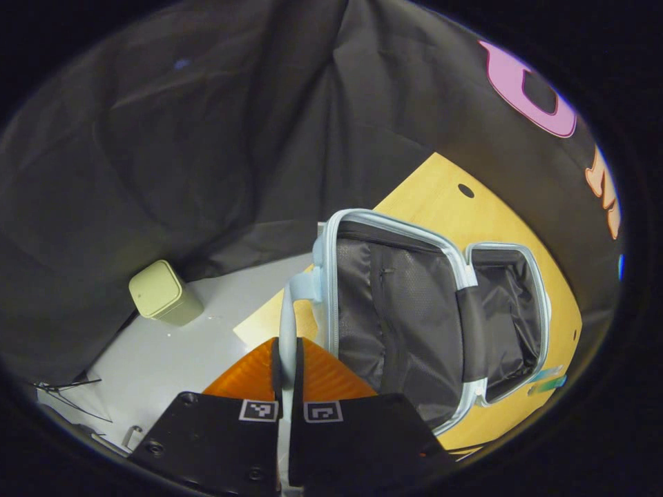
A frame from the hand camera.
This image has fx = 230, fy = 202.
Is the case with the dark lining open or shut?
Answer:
It is open, with its dark inside showing.
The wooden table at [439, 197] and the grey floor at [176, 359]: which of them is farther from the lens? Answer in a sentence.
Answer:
The grey floor is more distant.
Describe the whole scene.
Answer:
A black gripper with orange fingers reaches towards a light blue case lying on a pale wooden surface. A pale green, box-shaped container sits on a grey surface to the left. Dark fabric surrounds the area, with parts of large pink and orange characters visible at the upper right.
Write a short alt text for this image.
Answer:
A gripper with orange fingers holds part of a light blue case with a dark lining, seen from above.
